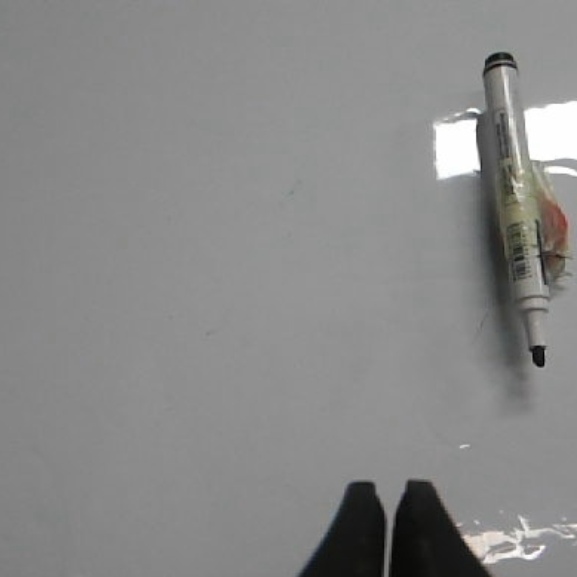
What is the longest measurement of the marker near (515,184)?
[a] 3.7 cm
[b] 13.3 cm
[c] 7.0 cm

b

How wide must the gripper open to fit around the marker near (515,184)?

1.6 cm

